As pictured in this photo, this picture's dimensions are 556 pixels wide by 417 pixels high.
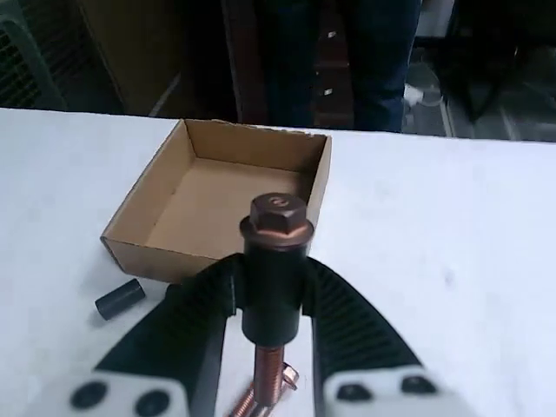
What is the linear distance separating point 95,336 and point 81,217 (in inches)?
5.11

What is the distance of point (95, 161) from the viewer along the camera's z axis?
430 millimetres

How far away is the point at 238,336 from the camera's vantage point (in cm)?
28.9

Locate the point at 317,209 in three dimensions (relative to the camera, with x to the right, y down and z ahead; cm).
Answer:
(2.9, 0.1, 34.4)

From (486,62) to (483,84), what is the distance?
11.3cm

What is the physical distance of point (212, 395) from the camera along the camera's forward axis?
94mm

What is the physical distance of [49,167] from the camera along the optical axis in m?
0.426

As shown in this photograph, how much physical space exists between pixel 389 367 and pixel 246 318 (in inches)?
2.52

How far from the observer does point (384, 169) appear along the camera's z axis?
395mm

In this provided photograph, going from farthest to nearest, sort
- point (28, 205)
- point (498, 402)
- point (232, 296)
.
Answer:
point (28, 205) → point (498, 402) → point (232, 296)

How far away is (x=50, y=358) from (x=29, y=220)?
15.1 centimetres

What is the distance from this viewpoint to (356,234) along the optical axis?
34.3cm

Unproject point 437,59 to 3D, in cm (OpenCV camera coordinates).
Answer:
(72.4, -70.8, 186.5)

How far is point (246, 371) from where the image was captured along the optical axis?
272 millimetres

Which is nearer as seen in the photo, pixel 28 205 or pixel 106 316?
pixel 106 316

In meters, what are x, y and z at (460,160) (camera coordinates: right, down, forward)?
(0.176, -0.049, 0.396)

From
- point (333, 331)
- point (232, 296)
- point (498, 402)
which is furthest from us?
point (498, 402)

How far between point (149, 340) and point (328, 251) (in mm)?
251

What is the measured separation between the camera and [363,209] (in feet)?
1.186

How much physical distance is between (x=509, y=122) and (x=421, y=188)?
56.02 inches

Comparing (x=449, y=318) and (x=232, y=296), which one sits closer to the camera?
(x=232, y=296)

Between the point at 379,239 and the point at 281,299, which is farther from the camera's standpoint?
the point at 379,239

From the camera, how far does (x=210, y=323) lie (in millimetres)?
100
